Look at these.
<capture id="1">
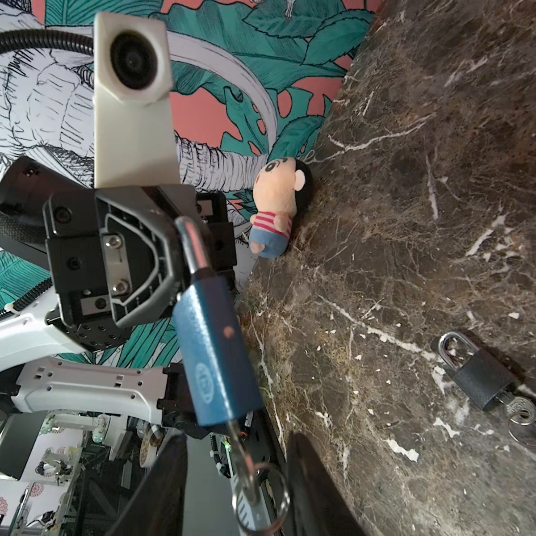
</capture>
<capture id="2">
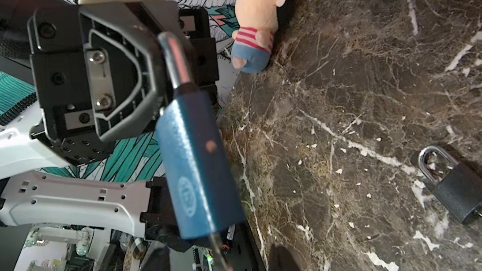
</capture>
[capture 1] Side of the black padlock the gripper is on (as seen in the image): left
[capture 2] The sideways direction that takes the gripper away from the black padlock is left.
